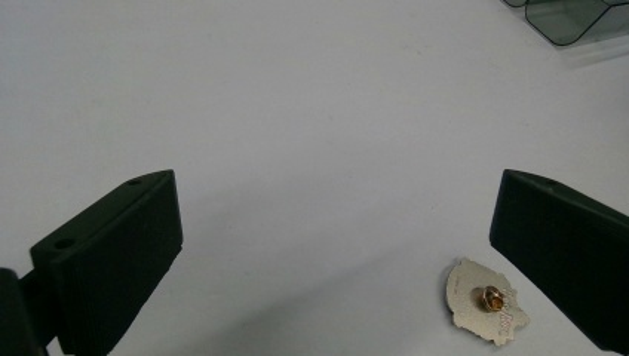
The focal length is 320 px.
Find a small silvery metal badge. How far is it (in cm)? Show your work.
Position in the image: (488, 313)
Opposite edges: (446, 284), (526, 322)
Size in pixels = √((526 − 446)² + (322 − 284)²) = 89 px
Real size ≈ 4.0 cm
Depth = focal length × real size / size in pixels = 320 × 4.0 / 89 = 14.4 cm
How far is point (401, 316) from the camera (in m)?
0.14
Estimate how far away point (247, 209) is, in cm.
15.3
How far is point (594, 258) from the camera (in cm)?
6.5
